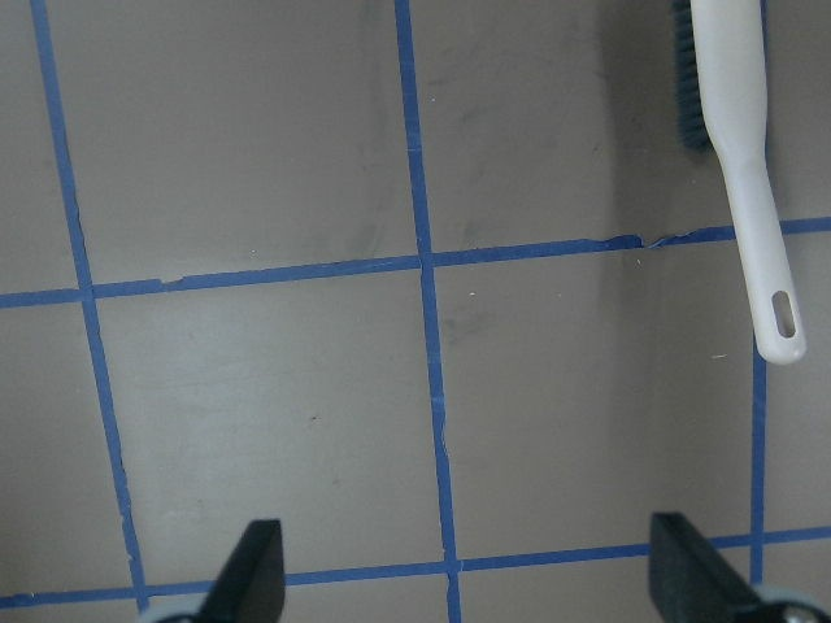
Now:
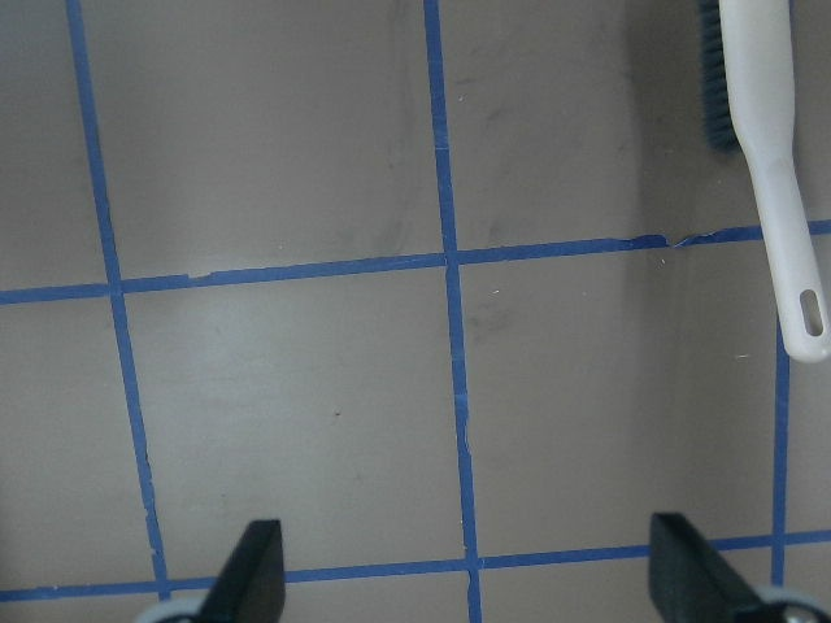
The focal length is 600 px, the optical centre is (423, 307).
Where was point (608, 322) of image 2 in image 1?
[584, 323]
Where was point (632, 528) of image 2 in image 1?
[612, 529]
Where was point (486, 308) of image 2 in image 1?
[461, 310]
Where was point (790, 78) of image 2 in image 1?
[761, 78]
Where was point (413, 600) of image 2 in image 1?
[392, 603]
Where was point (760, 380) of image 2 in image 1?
[736, 380]
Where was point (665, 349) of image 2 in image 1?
[641, 350]
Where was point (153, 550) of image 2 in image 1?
[131, 556]
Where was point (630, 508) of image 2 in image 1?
[608, 509]
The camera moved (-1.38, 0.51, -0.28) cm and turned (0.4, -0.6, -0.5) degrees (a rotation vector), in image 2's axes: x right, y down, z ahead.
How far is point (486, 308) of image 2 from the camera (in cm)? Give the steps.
Same point in image 1: (461, 310)
Lens distortion: small
Without the rotation = (461, 310) rotated by (-0.4, 0.6, 0.5) degrees = (467, 315)
Parallax in x = 467 - 486 = -19 px
Pixels from centre = 467 - 423 = 44 px
Depth = (focal length × move right - pixels from centre × move ahead) / parallax = (600 × (-1.38) - 44 × (-0.28)) / (-19) = (-828 - (-12.32)) / (-19) = -815.68 / (-19) = 42.9 cm
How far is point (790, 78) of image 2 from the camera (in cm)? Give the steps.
Same point in image 1: (761, 78)
Lens distortion: small
Without the rotation = (761, 78) rotated by (-0.4, 0.6, 0.5) degrees = (770, 84)
Parallax in x = 770 - 790 = -20 px
Pixels from centre = 770 - 423 = 347 px
Depth = (focal length × move right - pixels from centre × move ahead) / parallax = (600 × (-1.38) - 347 × (-0.28)) / (-20) = (-828 - (-97.16)) / (-20) = -730.84 / (-20) = 36.5 cm
